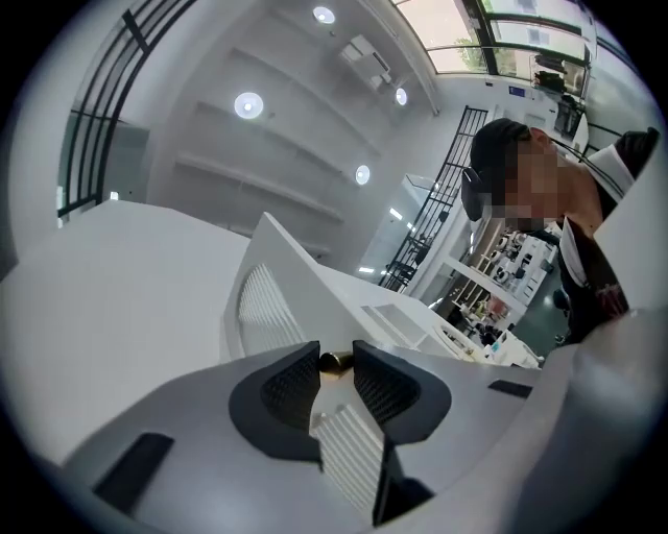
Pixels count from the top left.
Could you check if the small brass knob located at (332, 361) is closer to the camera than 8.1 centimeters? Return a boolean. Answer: false
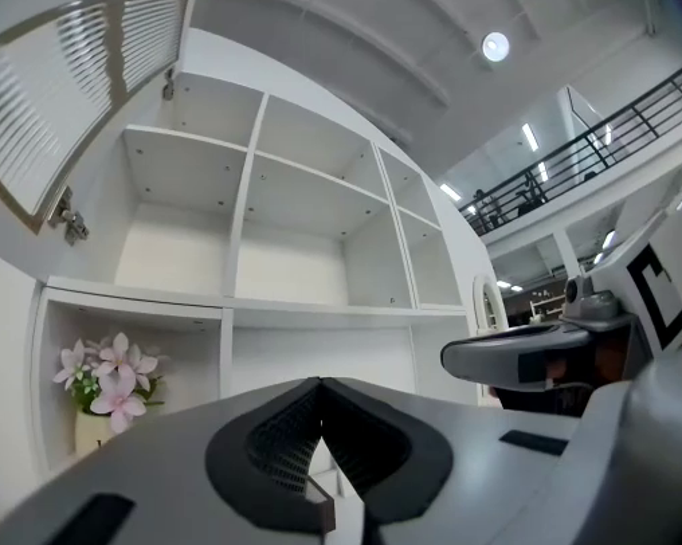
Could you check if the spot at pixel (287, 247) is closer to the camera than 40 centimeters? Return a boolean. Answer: false
